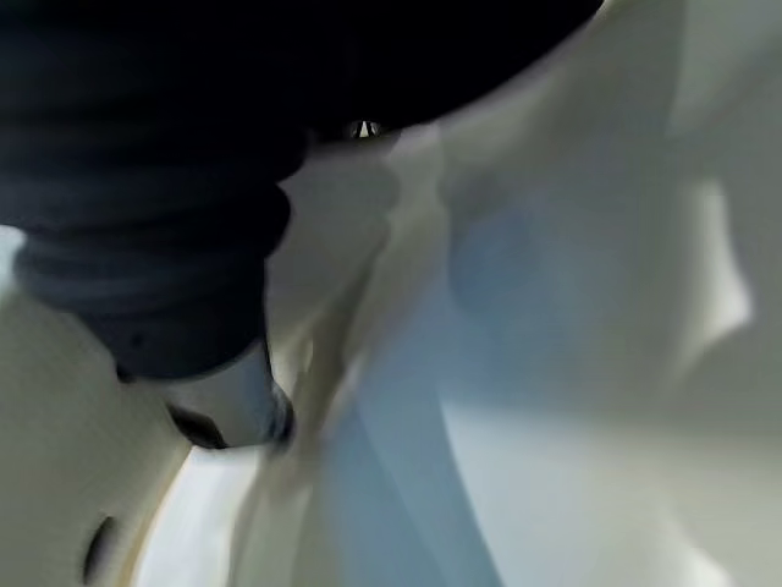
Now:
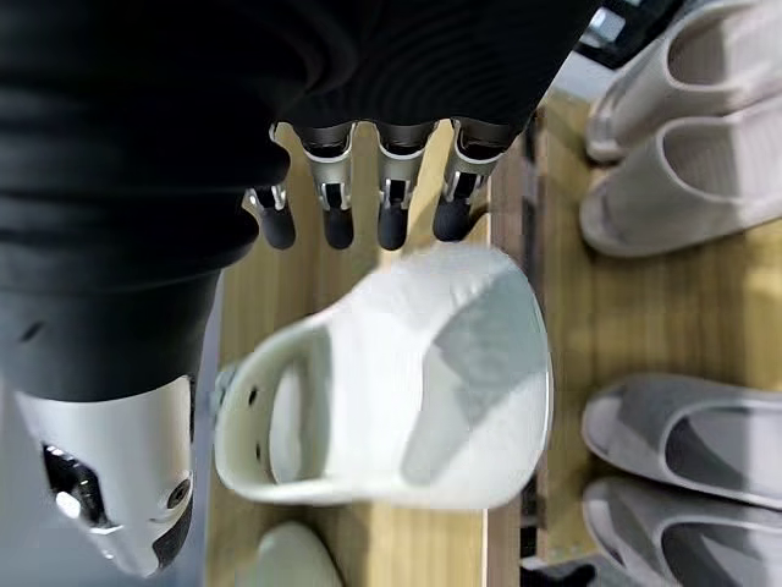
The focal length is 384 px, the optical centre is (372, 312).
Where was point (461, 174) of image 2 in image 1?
moved
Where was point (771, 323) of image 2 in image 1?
out of view
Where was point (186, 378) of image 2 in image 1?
on the gripper
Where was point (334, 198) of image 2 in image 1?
moved
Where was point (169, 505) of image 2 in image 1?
on the gripper
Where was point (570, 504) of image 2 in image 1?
out of view
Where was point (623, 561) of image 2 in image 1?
out of view
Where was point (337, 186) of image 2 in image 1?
moved
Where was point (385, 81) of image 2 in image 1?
moved
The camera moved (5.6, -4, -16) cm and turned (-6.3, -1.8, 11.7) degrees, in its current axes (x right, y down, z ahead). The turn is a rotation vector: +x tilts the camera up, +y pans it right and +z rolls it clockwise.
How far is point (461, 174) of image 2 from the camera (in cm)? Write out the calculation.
Same point in image 1: it moved, so can't triangulate
Estimated depth ≈ 12.6 cm
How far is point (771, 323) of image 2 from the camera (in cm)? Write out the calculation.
Same point in image 1: out of view, so can't triangulate
Estimated depth ≈ 30.3 cm
